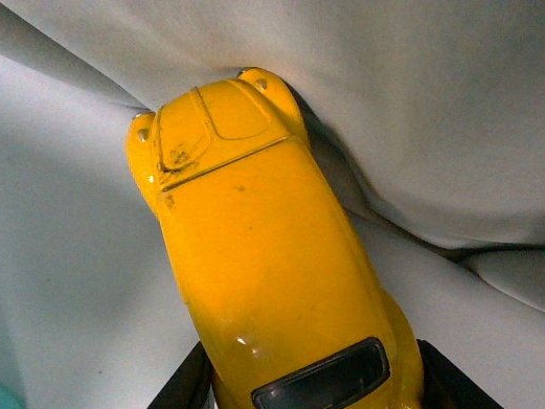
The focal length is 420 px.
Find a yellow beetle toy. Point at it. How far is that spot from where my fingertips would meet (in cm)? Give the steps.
Where the fingertips would meet: pixel (306, 345), depth ≈ 10.2 cm
Yellow beetle toy: pixel (271, 303), depth ≈ 7.3 cm
Forward = object depth − fingertip depth = 7.3 − 10.2 = -2.9 cm
Right of the fingertips ≈ -0.9 cm
Down from the fingertips ≈ -1.3 cm
Distance = √(forward² + right² + down²) = √((-2.9)² + (-0.9)² + (-1.3)²) = 3.3 cm
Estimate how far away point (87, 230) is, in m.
0.148
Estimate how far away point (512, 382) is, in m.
0.126
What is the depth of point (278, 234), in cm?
7.5
